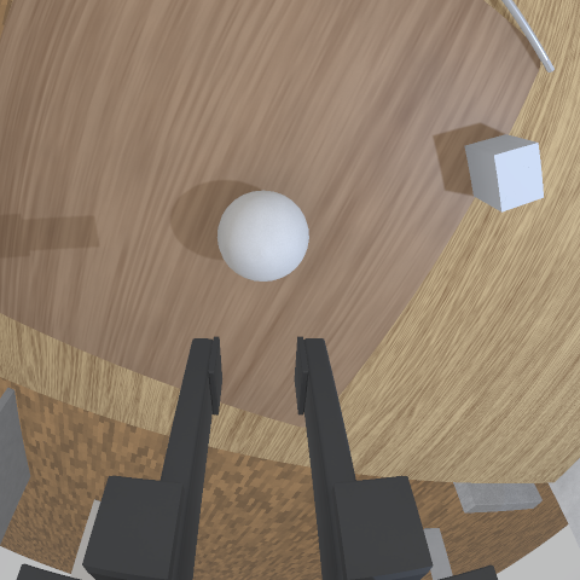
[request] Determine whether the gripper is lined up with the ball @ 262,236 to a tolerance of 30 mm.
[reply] Yes
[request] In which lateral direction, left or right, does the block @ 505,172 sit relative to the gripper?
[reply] Right
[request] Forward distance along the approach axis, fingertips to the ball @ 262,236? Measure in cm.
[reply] 8.6 cm
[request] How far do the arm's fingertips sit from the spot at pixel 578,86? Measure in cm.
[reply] 32.8 cm
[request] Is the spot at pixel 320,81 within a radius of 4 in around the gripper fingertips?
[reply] No
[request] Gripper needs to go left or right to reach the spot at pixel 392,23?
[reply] Right
